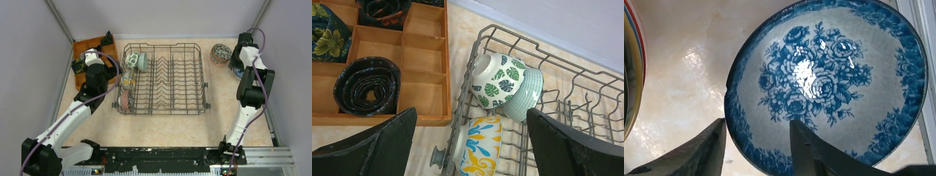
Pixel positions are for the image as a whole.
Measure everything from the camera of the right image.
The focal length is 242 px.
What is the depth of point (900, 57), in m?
0.142
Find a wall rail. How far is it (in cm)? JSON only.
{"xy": [929, 33], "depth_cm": 22.9}
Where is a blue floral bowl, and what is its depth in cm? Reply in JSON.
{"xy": [826, 73], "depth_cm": 17.6}
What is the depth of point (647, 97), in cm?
18.3
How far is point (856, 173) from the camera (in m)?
0.066
